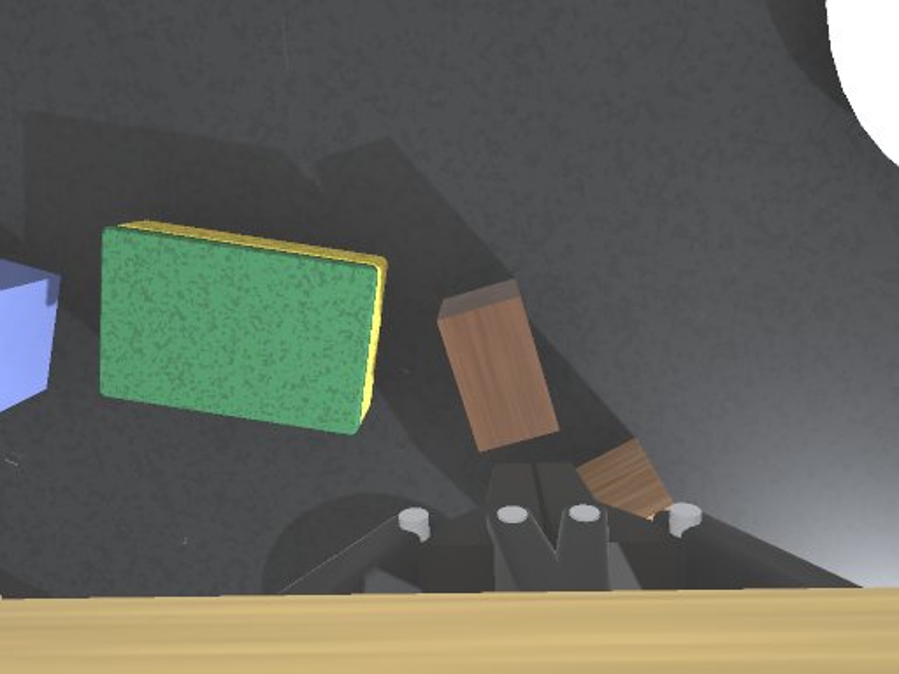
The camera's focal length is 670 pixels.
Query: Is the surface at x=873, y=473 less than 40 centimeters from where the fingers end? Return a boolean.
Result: True
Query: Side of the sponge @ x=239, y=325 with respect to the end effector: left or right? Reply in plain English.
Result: I'd say left.
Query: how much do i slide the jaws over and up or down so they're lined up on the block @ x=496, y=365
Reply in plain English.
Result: Move 0.4 centimeters to the left and 0.5 centimeters up to align with the block @ x=496, y=365.
